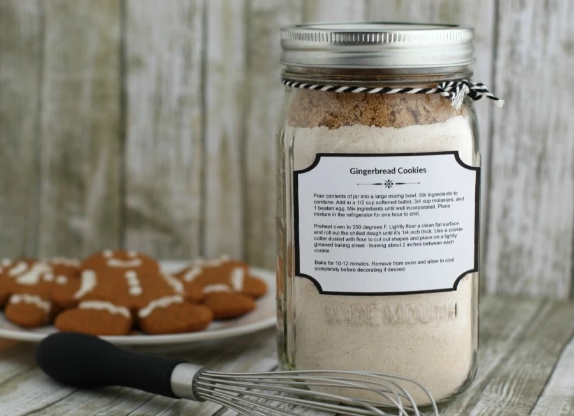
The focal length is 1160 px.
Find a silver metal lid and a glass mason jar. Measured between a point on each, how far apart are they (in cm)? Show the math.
Silver metal lid: at (376, 44), depth: about 52.3 cm
Glass mason jar: at (379, 204), depth: about 53.5 cm
Difference in the image plane: about 7.2 cm
Depth difference = 53.5 - 52.3 = 1.2 cm
Straight-line distance = sqrt(difference in the image plane^2 + depth difference^2) = sqrt(7.2^2 + 1.2^2) = 7.3 cm
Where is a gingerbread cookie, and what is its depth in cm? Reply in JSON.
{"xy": [127, 297], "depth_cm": 65.1}
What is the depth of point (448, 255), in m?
0.55
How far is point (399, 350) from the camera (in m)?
0.55
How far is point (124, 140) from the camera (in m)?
0.82
